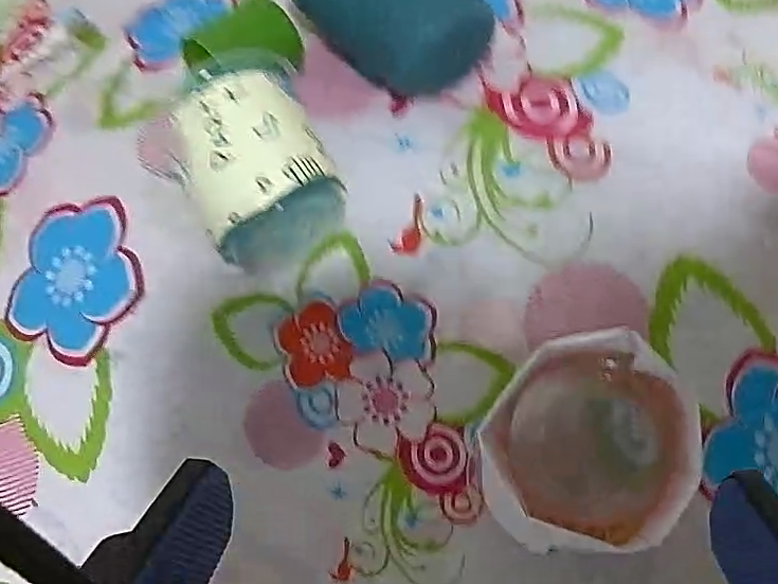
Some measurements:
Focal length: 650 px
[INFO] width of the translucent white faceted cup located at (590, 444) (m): 0.066
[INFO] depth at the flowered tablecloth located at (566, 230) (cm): 29.9
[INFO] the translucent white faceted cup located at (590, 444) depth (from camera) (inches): 7.7
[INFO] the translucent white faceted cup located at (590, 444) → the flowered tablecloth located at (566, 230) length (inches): 5.1
